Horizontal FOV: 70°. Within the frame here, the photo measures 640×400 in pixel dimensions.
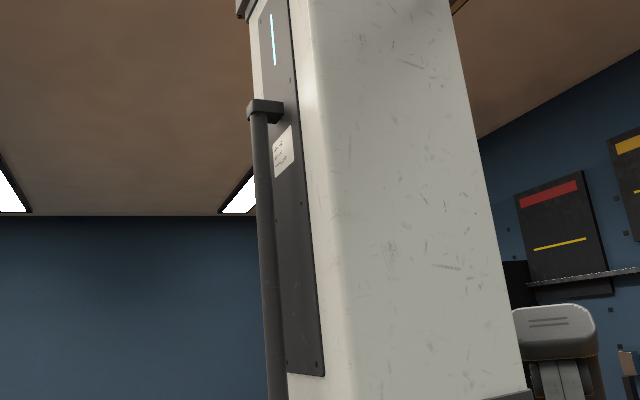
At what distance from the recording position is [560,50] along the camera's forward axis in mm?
2696

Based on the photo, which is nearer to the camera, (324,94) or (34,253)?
(324,94)

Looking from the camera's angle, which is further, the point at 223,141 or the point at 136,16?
the point at 223,141

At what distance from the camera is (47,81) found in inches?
97.19

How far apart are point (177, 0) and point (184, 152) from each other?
1.76 metres

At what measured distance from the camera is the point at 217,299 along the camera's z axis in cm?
537.2

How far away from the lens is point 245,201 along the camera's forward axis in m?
4.93

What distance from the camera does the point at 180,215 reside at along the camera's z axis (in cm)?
546.0

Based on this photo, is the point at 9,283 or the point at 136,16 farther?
the point at 9,283

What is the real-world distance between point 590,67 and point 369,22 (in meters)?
3.15

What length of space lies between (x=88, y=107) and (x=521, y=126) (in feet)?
10.09

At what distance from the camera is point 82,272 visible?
4.89 meters

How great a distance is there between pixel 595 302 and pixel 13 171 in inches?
171.01

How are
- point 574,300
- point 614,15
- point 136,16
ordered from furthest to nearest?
point 574,300, point 614,15, point 136,16

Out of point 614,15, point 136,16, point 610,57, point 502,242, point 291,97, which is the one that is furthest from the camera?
point 502,242

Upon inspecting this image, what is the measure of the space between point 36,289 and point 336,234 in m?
5.32

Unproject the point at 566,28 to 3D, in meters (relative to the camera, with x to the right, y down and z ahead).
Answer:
(1.333, -0.927, 2.481)

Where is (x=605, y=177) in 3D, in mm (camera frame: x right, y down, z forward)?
(1807, -142, 2903)

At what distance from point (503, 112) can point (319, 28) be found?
11.386ft

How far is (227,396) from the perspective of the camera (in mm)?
5123

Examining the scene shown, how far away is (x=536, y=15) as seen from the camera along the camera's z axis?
2340mm

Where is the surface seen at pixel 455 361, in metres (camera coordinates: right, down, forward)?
(0.095, 0.113, 0.321)

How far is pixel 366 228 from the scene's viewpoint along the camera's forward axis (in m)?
0.32
